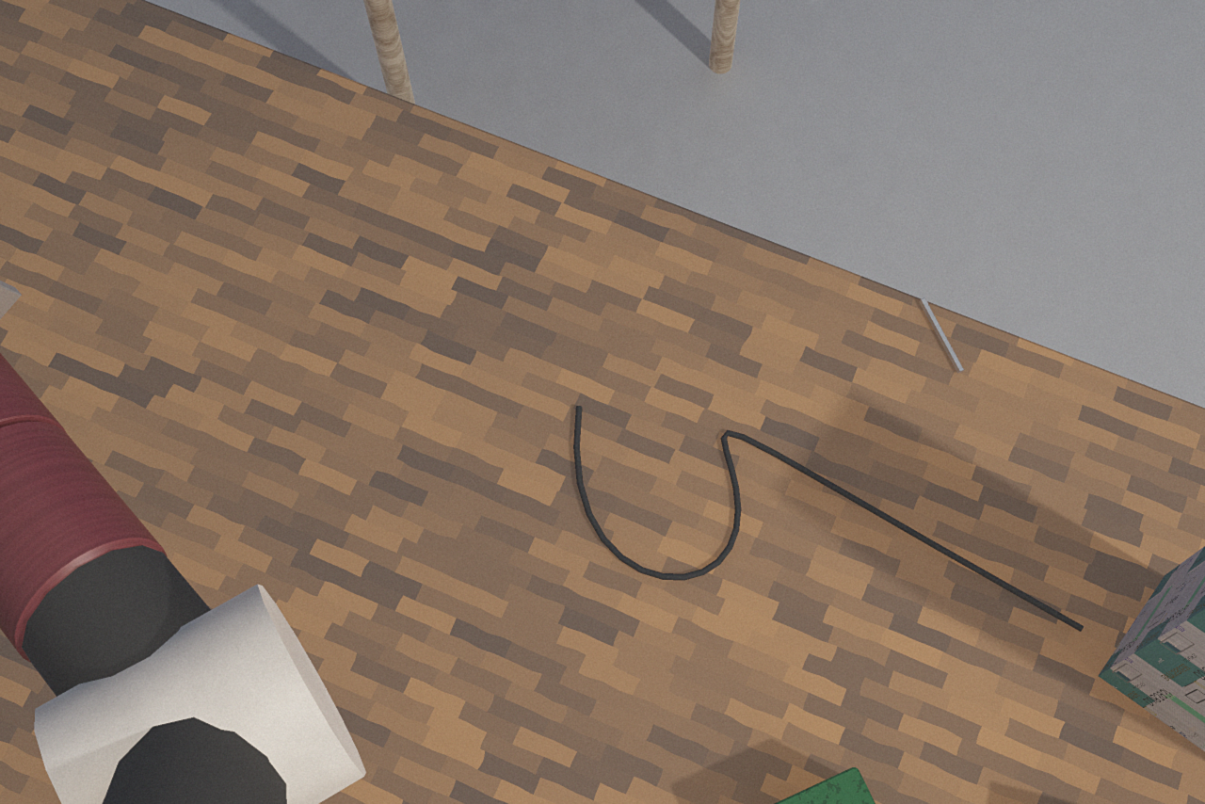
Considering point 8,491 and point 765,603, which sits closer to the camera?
point 8,491

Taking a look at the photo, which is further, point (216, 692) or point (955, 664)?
point (955, 664)

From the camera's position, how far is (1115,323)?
1.742 m

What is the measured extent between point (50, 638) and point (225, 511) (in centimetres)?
32.1

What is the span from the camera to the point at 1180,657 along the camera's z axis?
738 mm

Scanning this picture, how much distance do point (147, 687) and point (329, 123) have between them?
50.7 cm

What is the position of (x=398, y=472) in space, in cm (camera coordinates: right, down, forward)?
(-11.4, 3.9, 87.2)

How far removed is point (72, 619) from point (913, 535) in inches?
18.65

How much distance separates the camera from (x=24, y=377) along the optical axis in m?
0.894

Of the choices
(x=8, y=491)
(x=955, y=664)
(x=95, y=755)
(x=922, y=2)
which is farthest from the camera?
(x=922, y=2)

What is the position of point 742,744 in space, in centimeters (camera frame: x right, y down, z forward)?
(7.4, 18.0, 81.9)

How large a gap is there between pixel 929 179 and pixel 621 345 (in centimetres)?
100.6

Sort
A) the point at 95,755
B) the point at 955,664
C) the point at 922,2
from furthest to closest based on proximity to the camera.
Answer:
the point at 922,2
the point at 955,664
the point at 95,755

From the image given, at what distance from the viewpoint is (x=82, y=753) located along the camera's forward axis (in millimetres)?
508

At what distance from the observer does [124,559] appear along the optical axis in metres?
0.558

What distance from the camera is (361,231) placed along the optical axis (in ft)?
3.034

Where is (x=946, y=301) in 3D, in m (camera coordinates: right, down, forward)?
(0.388, -0.113, 1.752)

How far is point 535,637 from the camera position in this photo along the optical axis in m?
0.839

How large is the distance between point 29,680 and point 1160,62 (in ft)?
4.986

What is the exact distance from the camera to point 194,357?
2.944 feet

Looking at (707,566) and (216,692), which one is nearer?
(216,692)

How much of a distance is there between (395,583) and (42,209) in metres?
0.319

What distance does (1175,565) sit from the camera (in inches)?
33.49
